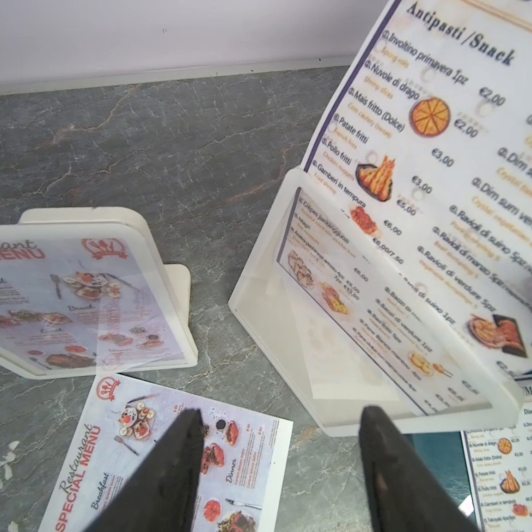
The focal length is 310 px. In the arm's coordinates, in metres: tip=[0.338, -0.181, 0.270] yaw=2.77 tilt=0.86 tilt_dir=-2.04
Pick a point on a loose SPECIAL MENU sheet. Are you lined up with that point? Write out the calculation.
Loose SPECIAL MENU sheet: at (241, 467)
Going straight down, the gripper lands at: (249, 397)
Gap right in the picture: about -0.006 m
Gap up in the picture: about -0.060 m
Picture right, in the arm's axes = (cos(yaw), sin(yaw)) = (cos(2.77), sin(2.77)) = (-0.932, 0.363)
Picture up, in the arm's axes = (-sin(yaw), cos(yaw)) = (-0.363, -0.932)
Move = gap right * picture right + gap up * picture up = -0.006 * (-0.932, 0.363) + (-0.060) * (-0.363, -0.932) = (0.027, 0.054) m
Goal = tip + move = (0.338, -0.181) + (0.027, 0.054) = (0.365, -0.127) m
Length of the move = sqrt(0.027^2 + 0.054^2) = 0.060 m
Lined up (within 0.02 m)? 0.060 >= 0.02, so no
